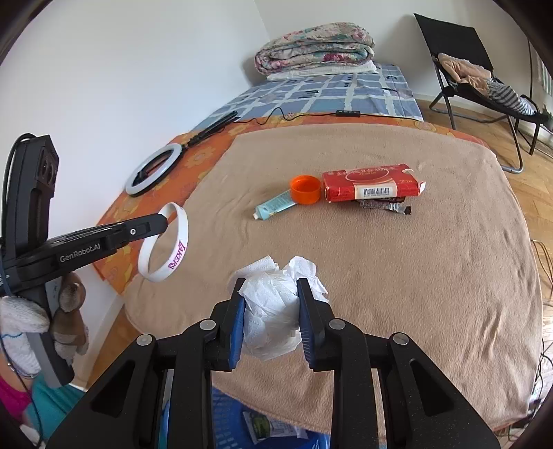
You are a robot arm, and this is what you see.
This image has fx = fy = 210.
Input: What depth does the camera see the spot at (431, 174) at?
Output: About 28.1 cm from the camera.
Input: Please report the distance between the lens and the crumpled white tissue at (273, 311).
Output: 9.8 cm.
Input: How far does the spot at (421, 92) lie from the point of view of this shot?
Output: That's 109.0 cm.
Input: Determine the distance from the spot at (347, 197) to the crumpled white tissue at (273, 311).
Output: That's roughly 20.3 cm.
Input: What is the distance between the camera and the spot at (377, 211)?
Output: 27.1 cm, roughly.
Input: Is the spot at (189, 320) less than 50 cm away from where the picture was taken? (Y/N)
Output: Y
